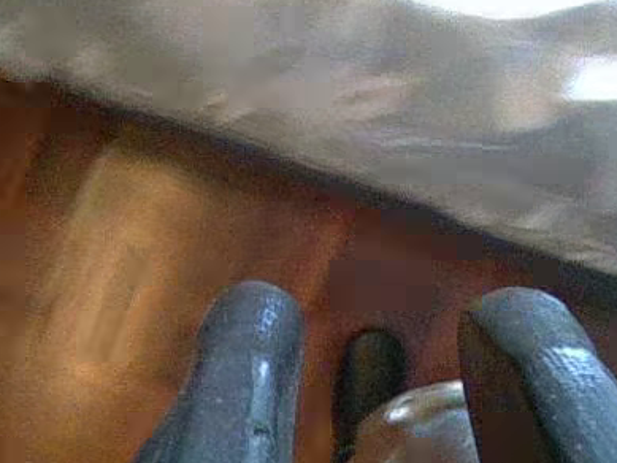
Measured from the camera, point (394,302) is 26.6 inches away.
Point (394,302) lies at a distance from point (62,357) of about 14.4 inches.
Weighing point (321,3) against point (11,317) for camera distance, the nearer is point (321,3).
By my estimate, point (268,406) is 2.7 inches from the camera.
Between point (141,205) and point (206,327), the one that comes first in depth is point (206,327).
The range from the camera to point (62,357) is 27.5 inches.
